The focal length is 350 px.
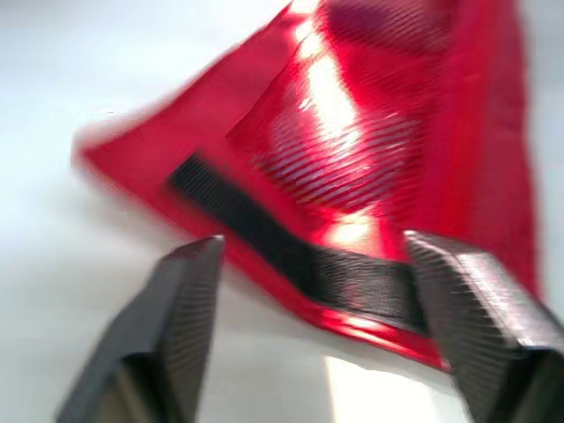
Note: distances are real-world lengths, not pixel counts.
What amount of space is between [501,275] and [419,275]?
0.024 meters

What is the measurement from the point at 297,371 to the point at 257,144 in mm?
98

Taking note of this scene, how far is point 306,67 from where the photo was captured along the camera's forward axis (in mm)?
194

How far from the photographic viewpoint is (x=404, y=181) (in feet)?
0.486

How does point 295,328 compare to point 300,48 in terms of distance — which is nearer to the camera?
point 295,328

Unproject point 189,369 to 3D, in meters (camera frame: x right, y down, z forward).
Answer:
(-0.018, 0.031, 0.068)

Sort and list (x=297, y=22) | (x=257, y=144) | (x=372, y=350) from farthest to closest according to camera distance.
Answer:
(x=297, y=22)
(x=257, y=144)
(x=372, y=350)

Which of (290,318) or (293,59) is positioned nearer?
(290,318)

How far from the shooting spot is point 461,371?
0.071 meters

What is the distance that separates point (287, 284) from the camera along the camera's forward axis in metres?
0.116

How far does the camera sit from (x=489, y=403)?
0.063 meters

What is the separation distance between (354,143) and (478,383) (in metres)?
0.108

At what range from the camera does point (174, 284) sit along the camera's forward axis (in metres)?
0.070

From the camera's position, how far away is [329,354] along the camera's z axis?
10.7 cm

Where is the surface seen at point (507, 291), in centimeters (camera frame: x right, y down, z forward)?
(4.2, 1.5, 6.5)

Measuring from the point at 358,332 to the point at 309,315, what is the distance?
0.052ft

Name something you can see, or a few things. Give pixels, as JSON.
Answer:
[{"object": "black velcro strip", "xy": [291, 256]}]

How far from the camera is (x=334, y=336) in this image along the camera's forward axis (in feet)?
0.363
